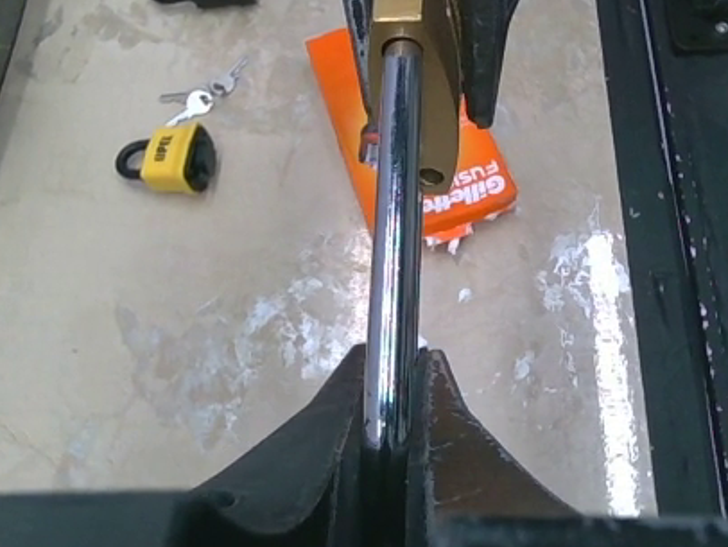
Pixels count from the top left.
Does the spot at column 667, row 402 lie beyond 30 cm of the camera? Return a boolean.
True
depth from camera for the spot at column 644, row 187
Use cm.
About 46.2 cm.
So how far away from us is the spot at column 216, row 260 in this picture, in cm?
About 48.2 cm.
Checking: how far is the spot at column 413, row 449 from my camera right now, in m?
About 0.093 m.
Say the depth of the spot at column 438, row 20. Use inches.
About 5.1 in.
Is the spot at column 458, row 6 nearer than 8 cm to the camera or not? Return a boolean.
False
